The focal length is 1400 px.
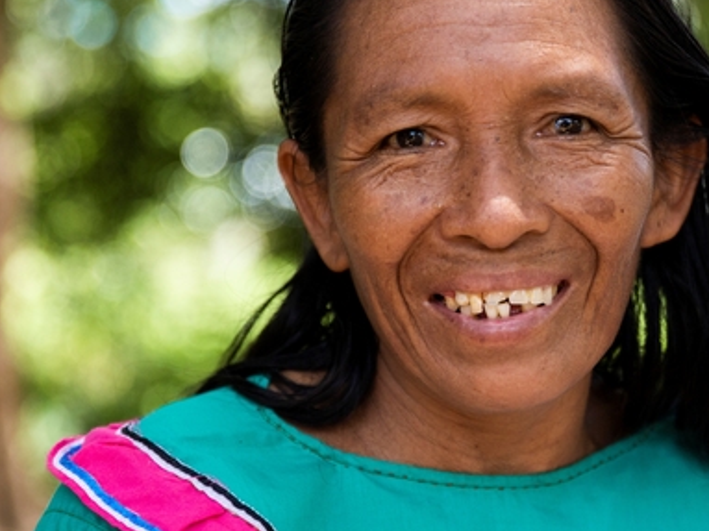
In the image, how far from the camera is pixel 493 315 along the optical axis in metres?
1.59

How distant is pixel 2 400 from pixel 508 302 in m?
7.12

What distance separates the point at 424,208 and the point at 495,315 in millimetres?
152

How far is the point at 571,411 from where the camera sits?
182cm

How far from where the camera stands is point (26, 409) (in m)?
11.4

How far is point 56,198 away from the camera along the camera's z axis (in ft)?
31.3

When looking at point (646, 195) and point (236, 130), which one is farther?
point (236, 130)

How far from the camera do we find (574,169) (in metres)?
1.57

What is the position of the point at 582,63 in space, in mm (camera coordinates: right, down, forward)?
(258, -230, 1573)

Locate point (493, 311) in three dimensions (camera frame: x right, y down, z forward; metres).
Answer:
(0.16, 0.05, 1.59)

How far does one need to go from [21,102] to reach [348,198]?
9039 mm

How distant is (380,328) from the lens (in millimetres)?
1668

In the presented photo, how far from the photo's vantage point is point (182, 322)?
40.4 ft

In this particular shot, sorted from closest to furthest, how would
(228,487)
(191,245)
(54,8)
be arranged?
(228,487) < (54,8) < (191,245)

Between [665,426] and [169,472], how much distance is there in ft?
2.48

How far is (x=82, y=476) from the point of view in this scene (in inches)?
57.7

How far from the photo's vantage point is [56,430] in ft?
36.4

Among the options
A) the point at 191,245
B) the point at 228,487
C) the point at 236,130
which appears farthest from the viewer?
the point at 191,245

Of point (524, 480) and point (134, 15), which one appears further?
point (134, 15)

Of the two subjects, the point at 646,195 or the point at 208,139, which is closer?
the point at 646,195

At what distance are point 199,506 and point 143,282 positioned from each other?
35.5ft

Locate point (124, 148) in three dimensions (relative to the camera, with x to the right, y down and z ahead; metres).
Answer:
(-1.42, -0.73, 8.90)

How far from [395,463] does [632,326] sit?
51 cm
